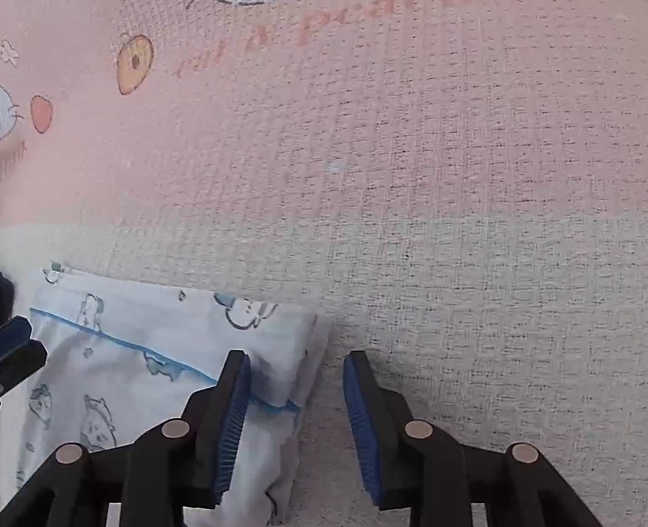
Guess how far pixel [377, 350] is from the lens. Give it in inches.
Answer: The camera is 5.2 in from pixel [377, 350].
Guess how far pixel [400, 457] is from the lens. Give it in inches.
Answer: The camera is 3.0 in from pixel [400, 457].
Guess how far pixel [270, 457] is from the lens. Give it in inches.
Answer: The camera is 5.0 in from pixel [270, 457].
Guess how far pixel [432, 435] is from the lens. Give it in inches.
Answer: The camera is 3.1 in from pixel [432, 435].
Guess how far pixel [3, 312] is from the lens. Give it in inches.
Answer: The camera is 11.3 in from pixel [3, 312].
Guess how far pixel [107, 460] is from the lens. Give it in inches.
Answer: The camera is 2.5 in from pixel [107, 460].
